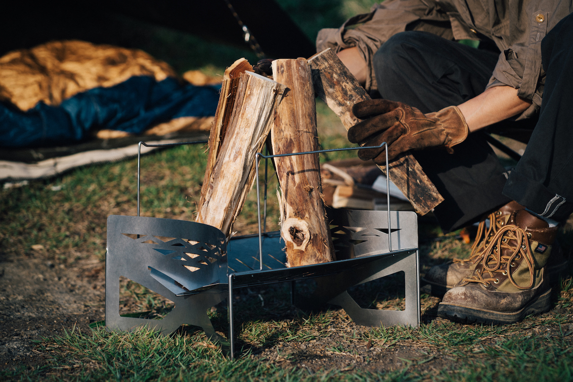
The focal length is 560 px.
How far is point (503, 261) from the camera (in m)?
0.99
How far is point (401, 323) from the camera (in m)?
0.96
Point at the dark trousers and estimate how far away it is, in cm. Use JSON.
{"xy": [438, 90], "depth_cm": 113.4}
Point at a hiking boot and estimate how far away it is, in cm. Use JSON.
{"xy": [505, 276], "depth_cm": 97.1}
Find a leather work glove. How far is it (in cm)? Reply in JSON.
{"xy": [404, 129], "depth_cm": 98.2}
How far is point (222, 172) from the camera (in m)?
0.93
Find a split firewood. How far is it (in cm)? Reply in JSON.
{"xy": [298, 167], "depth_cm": 93.2}
